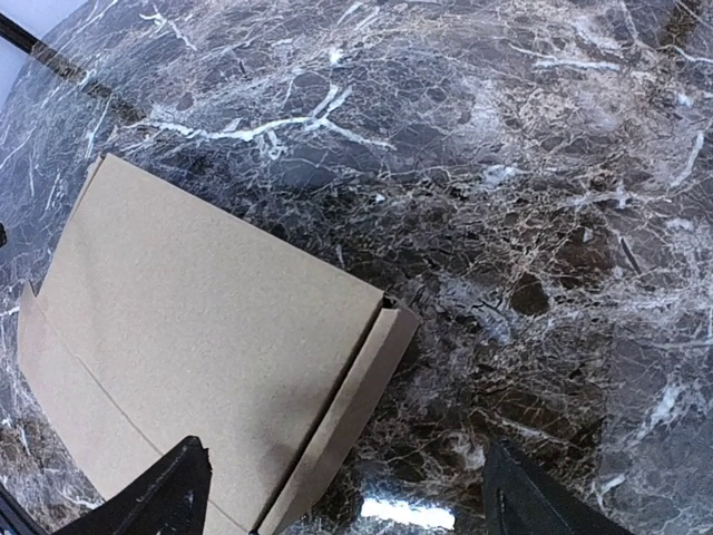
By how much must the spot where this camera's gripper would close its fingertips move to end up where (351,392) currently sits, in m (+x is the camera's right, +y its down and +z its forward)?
(0.001, -0.017, 0.011)

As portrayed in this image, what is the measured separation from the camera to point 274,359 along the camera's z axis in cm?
11.3

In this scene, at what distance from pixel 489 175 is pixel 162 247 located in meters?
0.14

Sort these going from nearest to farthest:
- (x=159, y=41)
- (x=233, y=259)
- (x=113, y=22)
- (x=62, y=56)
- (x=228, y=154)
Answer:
1. (x=233, y=259)
2. (x=228, y=154)
3. (x=159, y=41)
4. (x=113, y=22)
5. (x=62, y=56)

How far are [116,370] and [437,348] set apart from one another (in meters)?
0.13

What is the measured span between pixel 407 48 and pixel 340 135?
2.59 inches

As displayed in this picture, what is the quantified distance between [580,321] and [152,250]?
0.17m

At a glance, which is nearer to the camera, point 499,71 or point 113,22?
point 499,71

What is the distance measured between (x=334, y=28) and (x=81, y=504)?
37.7 centimetres

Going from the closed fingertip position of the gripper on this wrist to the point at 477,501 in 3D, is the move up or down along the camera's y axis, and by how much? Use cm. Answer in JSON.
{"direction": "down", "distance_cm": 4.2}

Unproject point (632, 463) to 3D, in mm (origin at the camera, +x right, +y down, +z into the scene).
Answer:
(116, 79, 110)

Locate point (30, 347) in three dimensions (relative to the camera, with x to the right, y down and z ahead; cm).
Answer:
(-17.9, 4.5, 16.2)

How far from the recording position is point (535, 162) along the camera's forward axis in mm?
151

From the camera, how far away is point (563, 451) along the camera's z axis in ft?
0.40

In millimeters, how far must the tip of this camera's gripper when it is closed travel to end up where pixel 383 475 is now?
63

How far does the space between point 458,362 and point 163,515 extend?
0.388 ft

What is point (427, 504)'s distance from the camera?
13.5 centimetres

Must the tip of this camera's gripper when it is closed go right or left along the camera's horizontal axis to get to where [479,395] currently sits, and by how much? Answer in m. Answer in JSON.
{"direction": "right", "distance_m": 0.052}

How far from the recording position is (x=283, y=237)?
0.604 ft

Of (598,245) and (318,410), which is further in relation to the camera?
(598,245)

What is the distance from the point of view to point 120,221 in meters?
0.15

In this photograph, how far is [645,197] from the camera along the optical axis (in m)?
0.13

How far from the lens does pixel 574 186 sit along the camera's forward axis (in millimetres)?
143

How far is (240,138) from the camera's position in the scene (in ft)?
0.69

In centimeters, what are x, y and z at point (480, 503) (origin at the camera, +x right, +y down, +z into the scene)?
(5.4, 9.5, 12.8)

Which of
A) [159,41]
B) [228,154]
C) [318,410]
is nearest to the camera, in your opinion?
[318,410]
